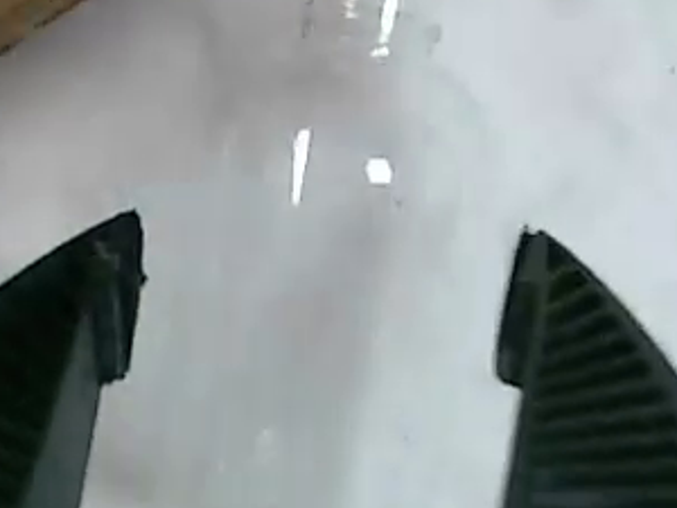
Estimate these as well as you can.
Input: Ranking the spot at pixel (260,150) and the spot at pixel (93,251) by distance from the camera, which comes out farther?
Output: Farther: the spot at pixel (260,150)
